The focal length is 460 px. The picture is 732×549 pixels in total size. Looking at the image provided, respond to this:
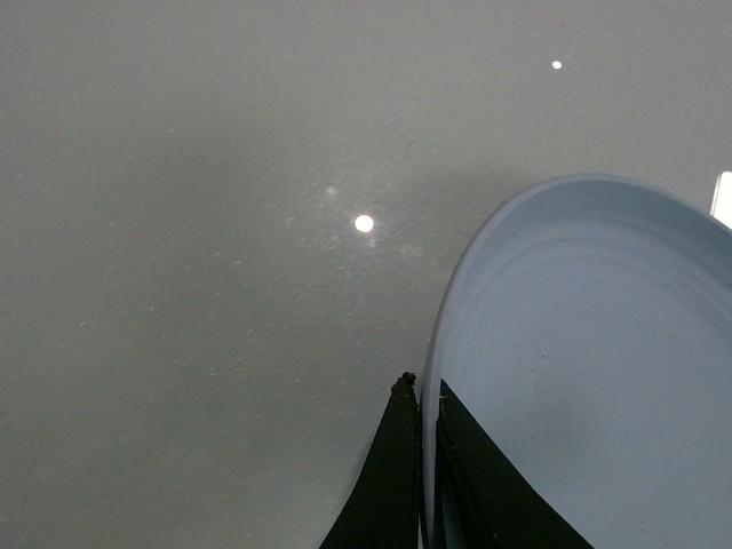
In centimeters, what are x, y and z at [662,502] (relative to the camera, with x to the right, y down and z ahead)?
(8.7, 6.5, 13.2)

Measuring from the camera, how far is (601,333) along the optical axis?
0.15 metres

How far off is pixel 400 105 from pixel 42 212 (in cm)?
16.7

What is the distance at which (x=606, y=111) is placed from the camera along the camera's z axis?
0.25 metres

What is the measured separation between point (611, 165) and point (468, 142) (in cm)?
7.8

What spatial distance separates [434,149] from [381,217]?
47 mm

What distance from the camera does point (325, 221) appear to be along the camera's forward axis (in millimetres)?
199

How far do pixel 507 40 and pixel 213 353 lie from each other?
229 millimetres

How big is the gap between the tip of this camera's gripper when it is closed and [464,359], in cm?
2.9

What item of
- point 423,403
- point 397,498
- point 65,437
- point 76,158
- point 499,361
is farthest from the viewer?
point 76,158

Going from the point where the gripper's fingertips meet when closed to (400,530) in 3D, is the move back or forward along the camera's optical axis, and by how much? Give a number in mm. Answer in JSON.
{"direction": "back", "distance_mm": 41}

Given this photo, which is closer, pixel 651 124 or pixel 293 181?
pixel 293 181

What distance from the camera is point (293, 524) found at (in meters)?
0.16

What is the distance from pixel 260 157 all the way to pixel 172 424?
11.8 centimetres

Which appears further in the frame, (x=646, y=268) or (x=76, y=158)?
(x=76, y=158)

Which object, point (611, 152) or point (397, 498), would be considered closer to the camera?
point (397, 498)

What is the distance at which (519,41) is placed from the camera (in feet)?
0.84

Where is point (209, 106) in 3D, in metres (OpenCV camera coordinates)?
(-0.073, -0.082, 0.213)

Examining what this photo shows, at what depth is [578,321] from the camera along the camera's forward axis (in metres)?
0.15

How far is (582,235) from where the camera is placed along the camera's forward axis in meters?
0.16

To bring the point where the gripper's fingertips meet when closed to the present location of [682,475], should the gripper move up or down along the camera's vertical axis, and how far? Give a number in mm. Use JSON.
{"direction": "down", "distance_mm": 38}

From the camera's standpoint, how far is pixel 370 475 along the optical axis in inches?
2.74

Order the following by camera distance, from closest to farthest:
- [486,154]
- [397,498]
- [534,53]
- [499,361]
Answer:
[397,498], [499,361], [486,154], [534,53]

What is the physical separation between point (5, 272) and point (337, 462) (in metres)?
0.15

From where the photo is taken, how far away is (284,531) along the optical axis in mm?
158

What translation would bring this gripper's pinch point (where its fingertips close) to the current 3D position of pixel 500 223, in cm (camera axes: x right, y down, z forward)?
(2.5, -3.6, 1.5)

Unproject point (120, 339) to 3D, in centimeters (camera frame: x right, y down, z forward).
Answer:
(-9.4, 2.2, 17.3)
